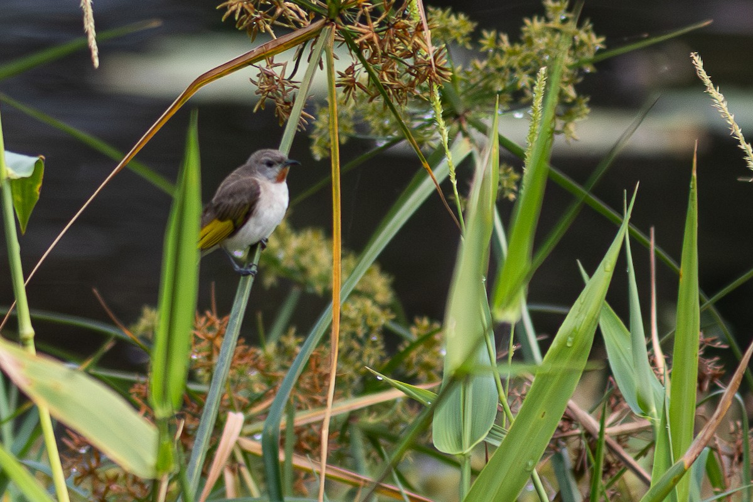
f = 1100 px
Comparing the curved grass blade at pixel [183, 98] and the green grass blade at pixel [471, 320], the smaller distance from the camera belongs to the green grass blade.
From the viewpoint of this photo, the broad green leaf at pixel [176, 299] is 0.644 metres away.
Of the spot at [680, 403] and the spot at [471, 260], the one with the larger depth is the spot at [680, 403].
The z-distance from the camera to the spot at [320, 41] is 0.846 metres.
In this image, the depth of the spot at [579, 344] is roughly 0.743 metres.
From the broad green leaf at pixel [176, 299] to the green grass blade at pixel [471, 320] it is 0.174 metres.
